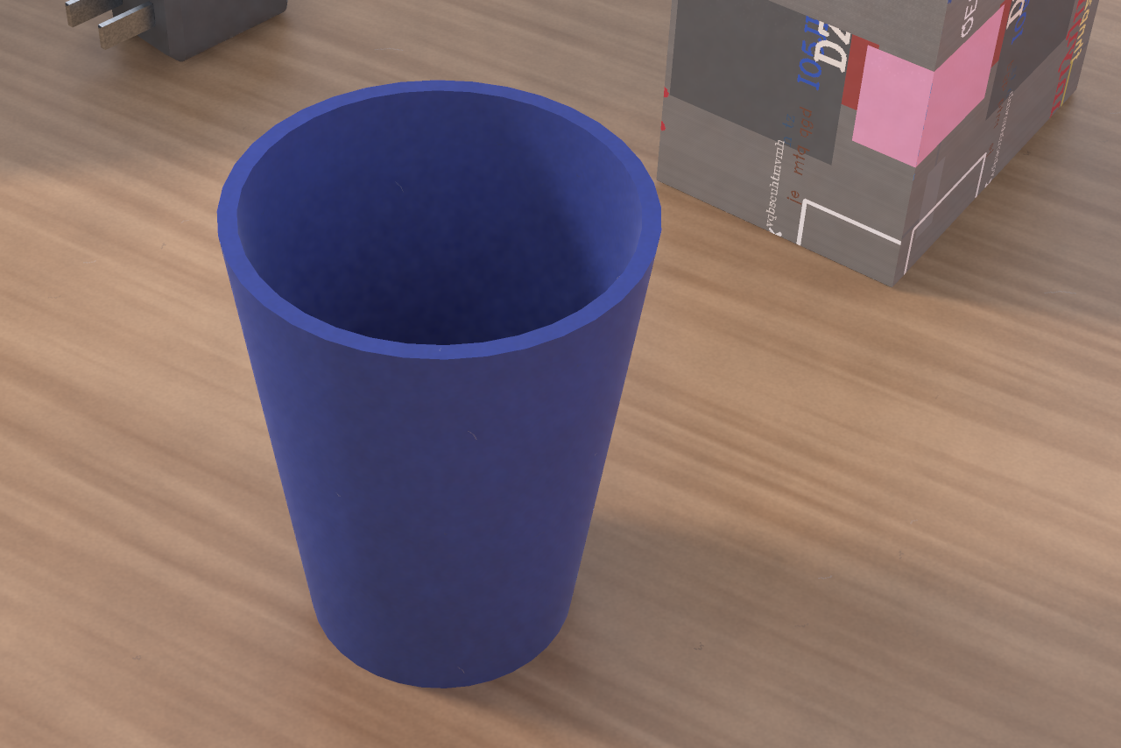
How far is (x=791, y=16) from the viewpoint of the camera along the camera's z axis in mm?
413

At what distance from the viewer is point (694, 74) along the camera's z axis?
17.22 inches

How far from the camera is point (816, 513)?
1.278 ft

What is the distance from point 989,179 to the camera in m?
0.464

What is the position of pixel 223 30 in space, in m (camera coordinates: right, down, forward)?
(-0.081, -0.083, 0.491)

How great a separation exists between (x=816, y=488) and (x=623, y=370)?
0.284ft

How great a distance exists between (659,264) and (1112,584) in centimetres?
12.0

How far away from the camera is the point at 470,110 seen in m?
0.338

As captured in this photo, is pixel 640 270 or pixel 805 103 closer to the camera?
pixel 640 270

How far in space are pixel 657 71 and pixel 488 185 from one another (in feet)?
0.522

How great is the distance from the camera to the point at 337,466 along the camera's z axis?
314 millimetres

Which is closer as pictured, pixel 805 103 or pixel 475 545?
pixel 475 545

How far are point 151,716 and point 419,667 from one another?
0.153ft

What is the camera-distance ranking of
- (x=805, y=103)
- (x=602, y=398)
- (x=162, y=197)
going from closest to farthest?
(x=602, y=398), (x=805, y=103), (x=162, y=197)

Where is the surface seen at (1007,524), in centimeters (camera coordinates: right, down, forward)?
(8.5, 2.9, 38.9)

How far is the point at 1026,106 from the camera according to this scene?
464mm

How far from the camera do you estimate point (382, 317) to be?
0.359 metres
